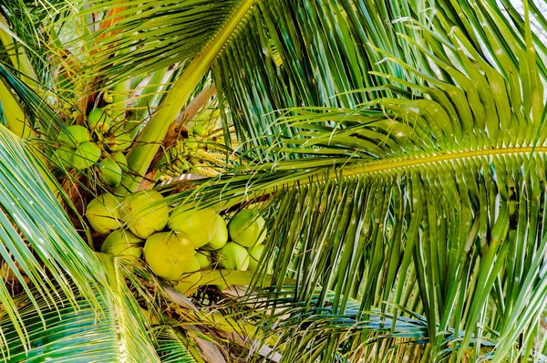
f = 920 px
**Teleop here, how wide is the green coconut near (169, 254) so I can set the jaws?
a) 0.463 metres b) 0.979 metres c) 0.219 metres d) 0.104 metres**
c)

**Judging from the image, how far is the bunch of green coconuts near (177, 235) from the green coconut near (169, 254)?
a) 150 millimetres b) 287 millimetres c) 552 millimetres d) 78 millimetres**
d)

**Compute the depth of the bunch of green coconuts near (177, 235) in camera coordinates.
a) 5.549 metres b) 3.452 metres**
b)

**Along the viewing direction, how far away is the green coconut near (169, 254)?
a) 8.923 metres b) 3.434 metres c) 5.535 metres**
b)

